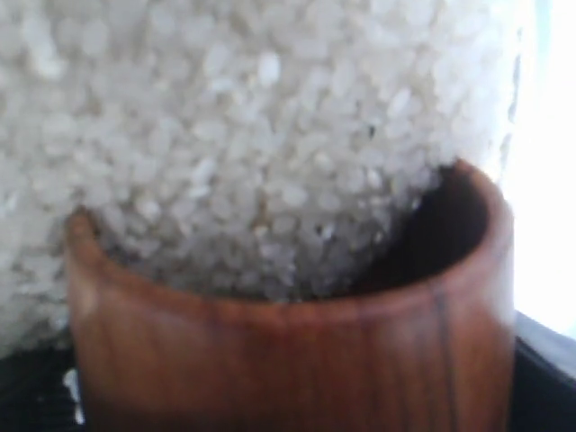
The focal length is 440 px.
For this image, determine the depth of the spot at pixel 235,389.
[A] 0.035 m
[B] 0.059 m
B
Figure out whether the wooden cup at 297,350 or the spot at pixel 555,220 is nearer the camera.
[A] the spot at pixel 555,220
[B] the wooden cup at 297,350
B
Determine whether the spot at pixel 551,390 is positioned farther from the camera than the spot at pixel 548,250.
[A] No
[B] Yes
A
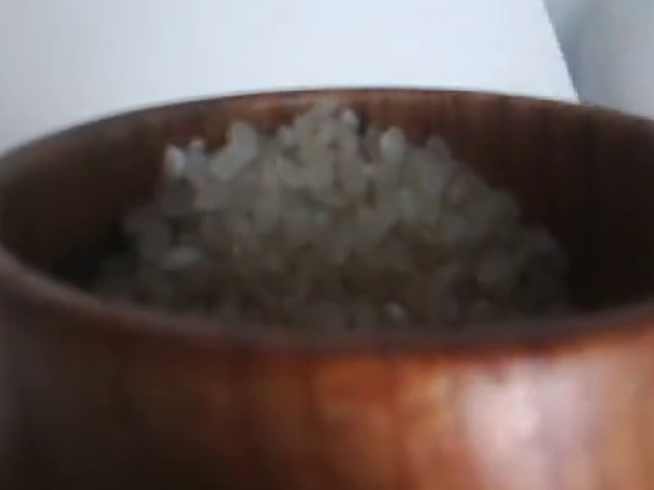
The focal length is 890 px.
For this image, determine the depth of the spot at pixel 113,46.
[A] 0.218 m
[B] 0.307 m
B
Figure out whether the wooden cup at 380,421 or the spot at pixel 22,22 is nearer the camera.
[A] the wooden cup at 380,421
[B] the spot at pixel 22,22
A
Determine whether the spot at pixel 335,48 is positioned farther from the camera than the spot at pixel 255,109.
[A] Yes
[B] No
A
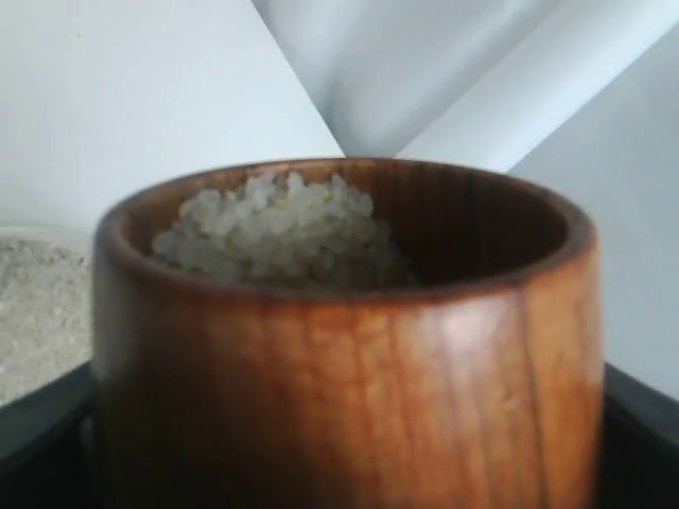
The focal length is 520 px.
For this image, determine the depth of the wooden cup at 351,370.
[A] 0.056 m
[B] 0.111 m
A
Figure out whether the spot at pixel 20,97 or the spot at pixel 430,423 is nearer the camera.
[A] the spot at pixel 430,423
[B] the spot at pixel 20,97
A
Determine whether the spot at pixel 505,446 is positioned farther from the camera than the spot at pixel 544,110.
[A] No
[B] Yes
A
